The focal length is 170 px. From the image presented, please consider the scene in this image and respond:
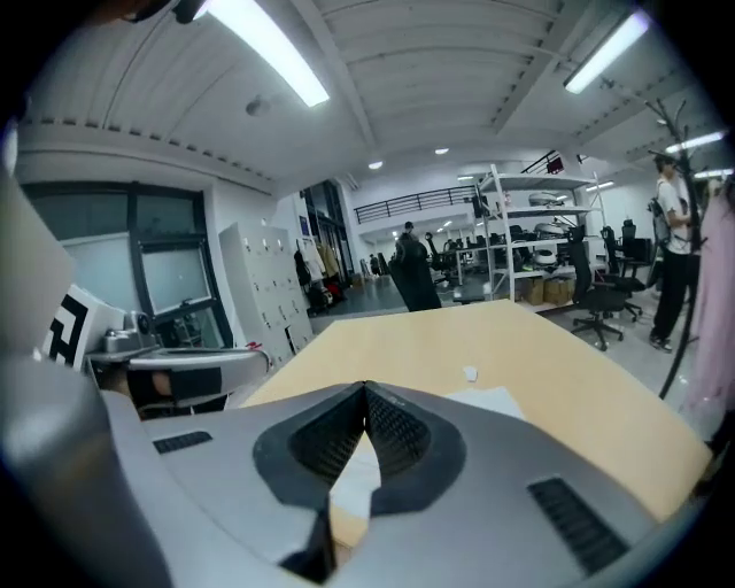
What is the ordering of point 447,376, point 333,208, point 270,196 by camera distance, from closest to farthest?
1. point 447,376
2. point 270,196
3. point 333,208

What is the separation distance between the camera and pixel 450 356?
452 millimetres

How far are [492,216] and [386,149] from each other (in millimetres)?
1712

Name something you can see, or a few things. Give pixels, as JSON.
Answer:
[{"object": "tissue", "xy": [354, 476]}]

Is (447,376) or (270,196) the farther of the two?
(270,196)

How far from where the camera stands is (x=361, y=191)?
15.132 feet

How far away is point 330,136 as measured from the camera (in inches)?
67.20

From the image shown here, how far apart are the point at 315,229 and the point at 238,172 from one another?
2474mm

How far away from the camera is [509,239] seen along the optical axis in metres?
1.559

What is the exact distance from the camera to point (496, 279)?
7.396 feet

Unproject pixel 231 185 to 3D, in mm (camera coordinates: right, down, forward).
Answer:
(-1795, -1493, 1742)

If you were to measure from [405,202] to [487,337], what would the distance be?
485.1 cm

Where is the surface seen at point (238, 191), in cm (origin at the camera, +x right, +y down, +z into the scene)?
(-176.2, -146.5, 186.7)

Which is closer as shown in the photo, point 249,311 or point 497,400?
point 497,400

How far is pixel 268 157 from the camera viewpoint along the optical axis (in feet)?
5.876

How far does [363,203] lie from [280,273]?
11.982 ft

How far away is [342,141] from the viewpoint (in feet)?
6.153

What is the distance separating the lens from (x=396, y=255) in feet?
3.541
